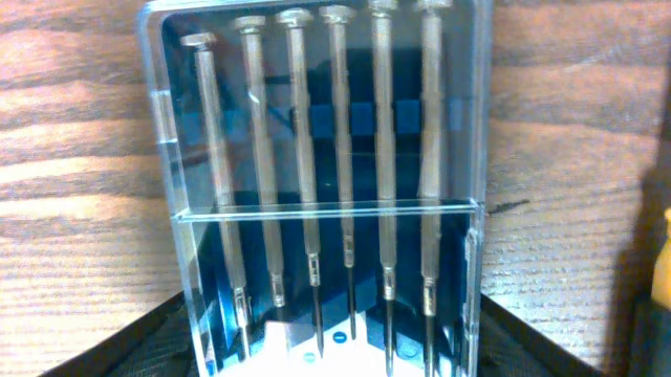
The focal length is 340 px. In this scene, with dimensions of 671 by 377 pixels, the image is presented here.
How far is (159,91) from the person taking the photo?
0.085 m

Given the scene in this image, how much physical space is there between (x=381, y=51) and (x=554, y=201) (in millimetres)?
62

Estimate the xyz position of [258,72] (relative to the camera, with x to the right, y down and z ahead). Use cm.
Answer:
(-1.9, -2.7, 7.9)

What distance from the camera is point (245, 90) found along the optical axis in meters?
0.080

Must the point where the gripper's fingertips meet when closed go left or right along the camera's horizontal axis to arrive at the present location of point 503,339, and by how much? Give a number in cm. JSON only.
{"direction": "right", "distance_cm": 3.7}

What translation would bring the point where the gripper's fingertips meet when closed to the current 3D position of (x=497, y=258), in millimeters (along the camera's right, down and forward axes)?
(47, -14, 2)

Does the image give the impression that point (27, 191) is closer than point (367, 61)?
No

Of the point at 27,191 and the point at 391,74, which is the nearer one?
the point at 391,74

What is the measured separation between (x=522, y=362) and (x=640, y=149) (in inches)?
2.57

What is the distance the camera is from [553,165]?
9.1 centimetres

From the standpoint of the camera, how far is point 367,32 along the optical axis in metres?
0.075

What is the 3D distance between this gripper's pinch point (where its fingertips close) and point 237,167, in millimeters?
47

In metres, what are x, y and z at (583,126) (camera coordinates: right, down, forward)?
(0.064, -0.016, 0.088)

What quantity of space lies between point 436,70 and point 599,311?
0.281 feet

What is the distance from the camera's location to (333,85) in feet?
0.257

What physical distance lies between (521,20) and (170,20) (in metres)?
0.085

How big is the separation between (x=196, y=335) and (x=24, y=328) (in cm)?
7.4

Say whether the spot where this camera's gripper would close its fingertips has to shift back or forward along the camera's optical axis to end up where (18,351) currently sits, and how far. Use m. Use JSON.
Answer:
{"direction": "forward", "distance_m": 0.020}

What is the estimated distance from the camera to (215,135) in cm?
8.3

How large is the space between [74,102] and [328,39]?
73 millimetres

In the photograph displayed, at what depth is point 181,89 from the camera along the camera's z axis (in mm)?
82

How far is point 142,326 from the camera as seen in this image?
6.9 cm

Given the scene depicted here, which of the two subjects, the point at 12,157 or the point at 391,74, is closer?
the point at 391,74

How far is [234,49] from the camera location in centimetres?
7.8

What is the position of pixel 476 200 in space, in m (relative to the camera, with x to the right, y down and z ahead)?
(0.037, 0.003, 0.090)
